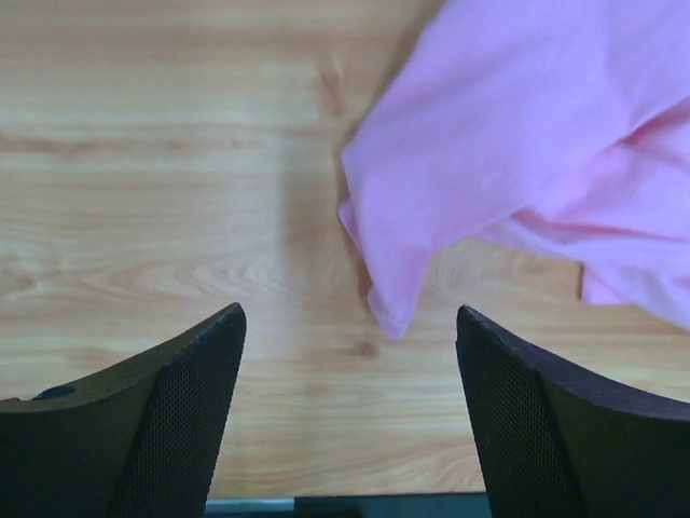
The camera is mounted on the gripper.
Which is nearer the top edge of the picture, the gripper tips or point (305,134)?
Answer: Point (305,134)
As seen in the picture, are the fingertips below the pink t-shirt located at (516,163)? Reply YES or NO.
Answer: YES
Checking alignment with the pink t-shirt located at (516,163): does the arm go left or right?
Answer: Right
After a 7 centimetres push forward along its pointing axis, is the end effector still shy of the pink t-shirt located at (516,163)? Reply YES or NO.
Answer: YES
